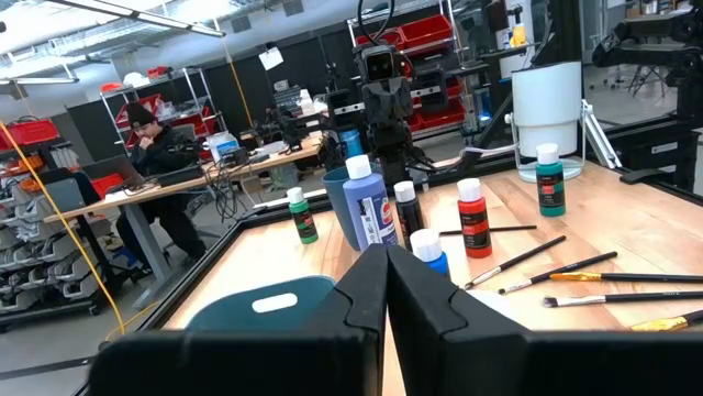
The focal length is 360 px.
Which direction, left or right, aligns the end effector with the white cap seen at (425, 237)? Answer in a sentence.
For alignment with the white cap seen at (425, 237), the direction of travel is right.
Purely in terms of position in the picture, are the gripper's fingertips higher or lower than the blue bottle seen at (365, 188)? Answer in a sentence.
The gripper's fingertips are lower in the picture.
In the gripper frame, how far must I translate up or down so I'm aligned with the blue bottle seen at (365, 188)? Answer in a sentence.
The up/down move of the end effector in its own frame that lines it up with the blue bottle seen at (365, 188) is 7 cm down.
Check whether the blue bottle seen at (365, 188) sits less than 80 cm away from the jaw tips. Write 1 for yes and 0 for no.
1
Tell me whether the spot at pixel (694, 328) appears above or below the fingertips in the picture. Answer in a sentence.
The spot at pixel (694, 328) appears below the fingertips in the picture.
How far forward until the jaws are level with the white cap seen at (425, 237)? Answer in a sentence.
Measured along the approach axis, the fingertips are short of the white cap seen at (425, 237) by 20 cm.
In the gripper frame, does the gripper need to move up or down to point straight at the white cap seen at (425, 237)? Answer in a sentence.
In the gripper's frame, the vertical direction toward the white cap seen at (425, 237) is down.
